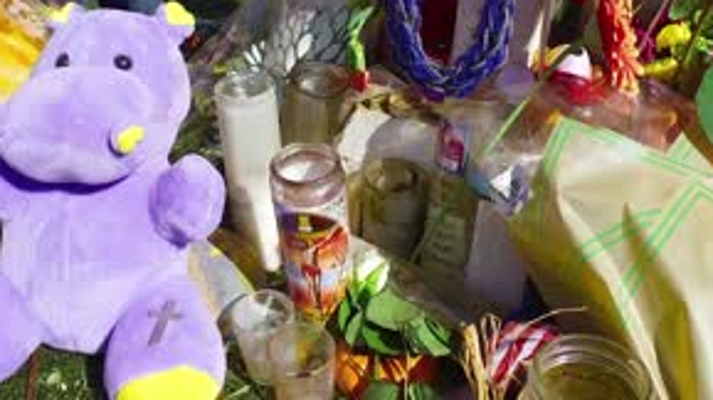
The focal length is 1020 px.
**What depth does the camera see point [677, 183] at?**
Around 75.0 cm

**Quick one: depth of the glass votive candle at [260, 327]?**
Around 87.7 cm

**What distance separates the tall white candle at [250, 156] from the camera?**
Around 97.2 cm

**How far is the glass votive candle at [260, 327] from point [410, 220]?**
Around 18.6 cm

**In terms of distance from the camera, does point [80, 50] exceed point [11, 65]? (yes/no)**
No

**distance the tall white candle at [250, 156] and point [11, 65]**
Around 30.9 cm

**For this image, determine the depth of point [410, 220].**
Around 97.1 cm

